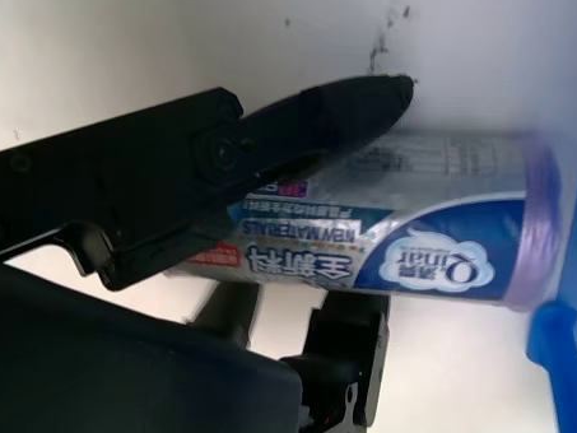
The toothpaste tube seen at (x=423, y=247) is how far from the point at (x=433, y=357), in cm? Answer in JSON. -> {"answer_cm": 13.6}
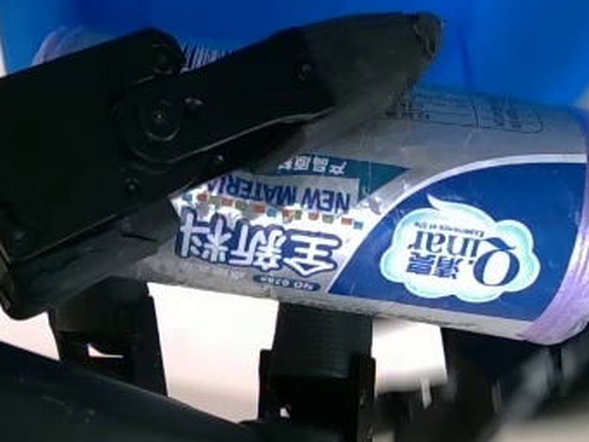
The roll seen at (x=416, y=233) is how far from the point at (x=435, y=276), in cm? Answer in JSON. -> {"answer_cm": 0.9}
